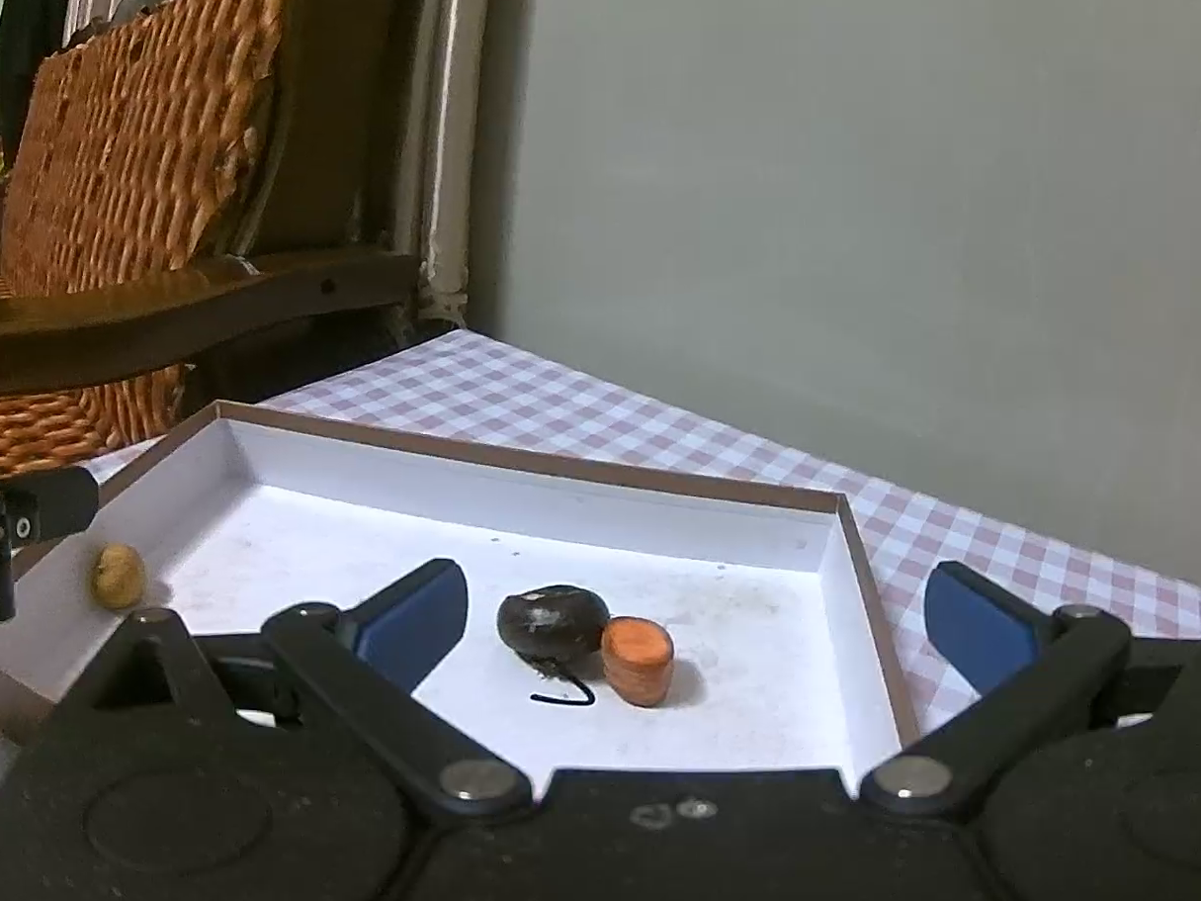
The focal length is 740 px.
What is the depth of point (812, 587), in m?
0.338
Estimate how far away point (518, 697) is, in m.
0.251
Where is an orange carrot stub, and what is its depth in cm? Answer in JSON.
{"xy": [636, 648], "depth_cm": 25.3}
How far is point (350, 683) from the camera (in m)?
0.070
